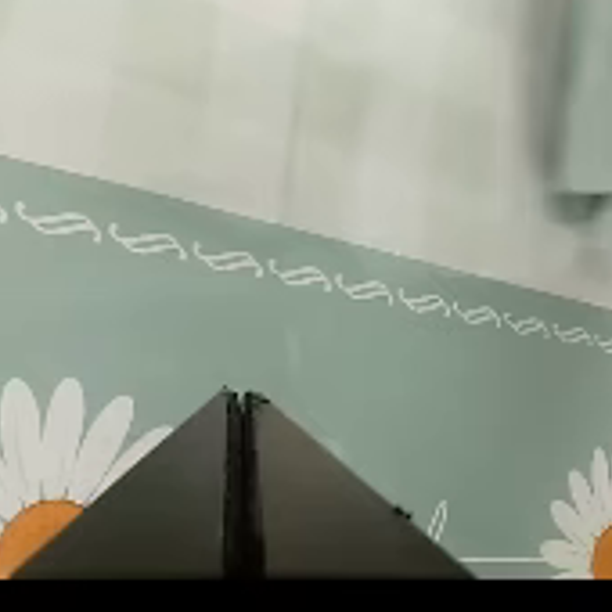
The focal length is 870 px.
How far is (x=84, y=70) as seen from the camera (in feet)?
0.985

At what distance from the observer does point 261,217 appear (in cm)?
34.0

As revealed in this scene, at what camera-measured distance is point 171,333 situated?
317 millimetres

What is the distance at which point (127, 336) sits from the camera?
1.007 ft

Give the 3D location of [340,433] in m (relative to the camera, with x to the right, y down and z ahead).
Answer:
(0.014, 0.053, 0.360)

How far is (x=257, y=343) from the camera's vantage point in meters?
0.338

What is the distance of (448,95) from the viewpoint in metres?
0.400

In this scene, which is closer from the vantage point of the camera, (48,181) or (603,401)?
(48,181)

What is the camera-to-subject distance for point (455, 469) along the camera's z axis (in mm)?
396

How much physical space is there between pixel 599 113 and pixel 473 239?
0.356 ft

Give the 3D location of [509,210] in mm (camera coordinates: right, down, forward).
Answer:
(98, -46, 421)

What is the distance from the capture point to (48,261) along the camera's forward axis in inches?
11.45

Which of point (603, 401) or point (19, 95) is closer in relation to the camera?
point (19, 95)

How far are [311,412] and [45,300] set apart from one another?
0.119 meters

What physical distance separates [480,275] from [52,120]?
210 millimetres

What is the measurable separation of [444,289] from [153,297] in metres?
0.144

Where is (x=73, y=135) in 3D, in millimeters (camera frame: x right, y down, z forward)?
(-81, -60, 297)

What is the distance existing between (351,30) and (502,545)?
0.802 ft

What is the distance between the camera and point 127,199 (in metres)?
0.308

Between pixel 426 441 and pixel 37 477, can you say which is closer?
pixel 37 477

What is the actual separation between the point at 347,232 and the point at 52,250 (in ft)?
0.419
